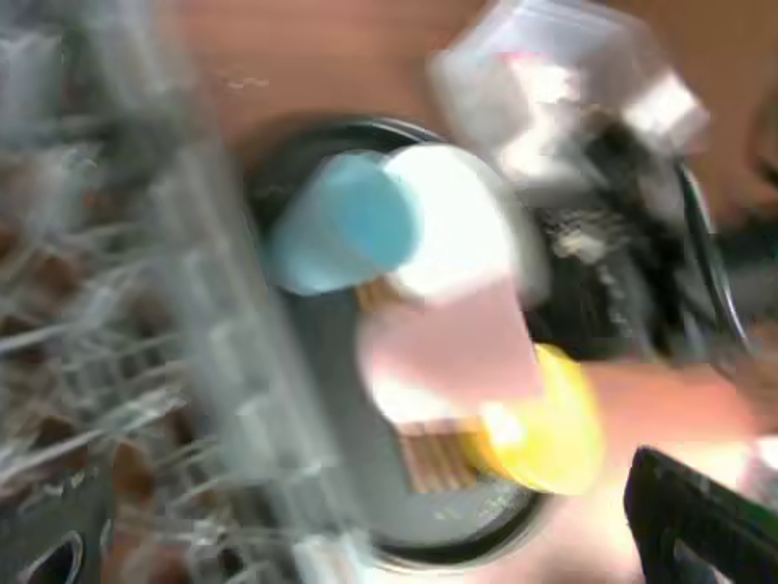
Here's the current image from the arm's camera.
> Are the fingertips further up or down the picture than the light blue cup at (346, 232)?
down
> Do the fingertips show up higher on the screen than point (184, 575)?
yes
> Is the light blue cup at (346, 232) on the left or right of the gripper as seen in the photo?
left
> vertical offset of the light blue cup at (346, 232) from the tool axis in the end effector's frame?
31 mm down
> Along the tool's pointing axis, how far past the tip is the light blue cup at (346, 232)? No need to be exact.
218 mm
